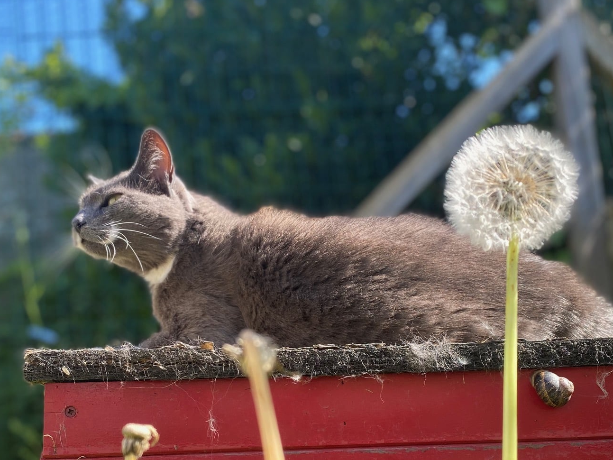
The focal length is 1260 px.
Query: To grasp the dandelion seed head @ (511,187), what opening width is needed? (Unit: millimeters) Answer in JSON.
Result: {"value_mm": 53}
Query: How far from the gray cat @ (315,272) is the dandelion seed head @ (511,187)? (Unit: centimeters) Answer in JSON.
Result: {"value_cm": 26.1}
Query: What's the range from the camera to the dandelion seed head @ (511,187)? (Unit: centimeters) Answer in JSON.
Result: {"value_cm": 51.8}
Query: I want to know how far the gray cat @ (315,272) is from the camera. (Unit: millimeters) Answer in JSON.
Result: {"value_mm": 766}
